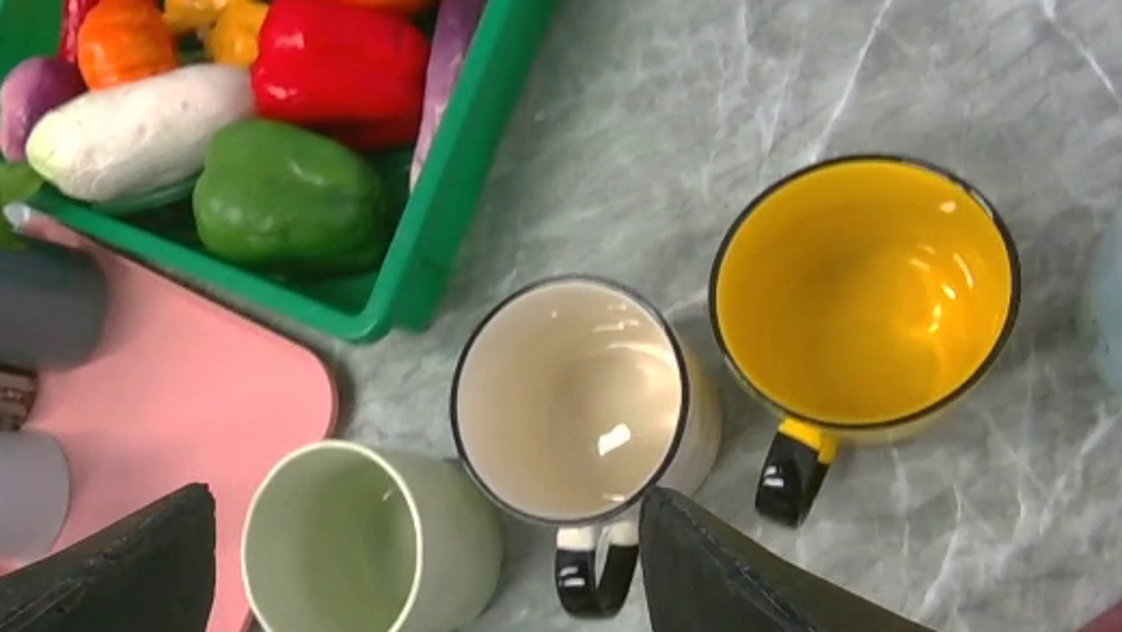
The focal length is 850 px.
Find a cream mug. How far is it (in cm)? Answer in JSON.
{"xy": [581, 404], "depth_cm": 37.8}
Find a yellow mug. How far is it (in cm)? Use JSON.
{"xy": [864, 285], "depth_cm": 33.0}
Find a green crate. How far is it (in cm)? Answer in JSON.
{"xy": [400, 296], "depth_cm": 37.4}
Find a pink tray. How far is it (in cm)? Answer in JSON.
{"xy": [193, 393], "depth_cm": 49.2}
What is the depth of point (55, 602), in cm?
9.2
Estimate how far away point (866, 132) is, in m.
0.35
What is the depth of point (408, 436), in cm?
42.6
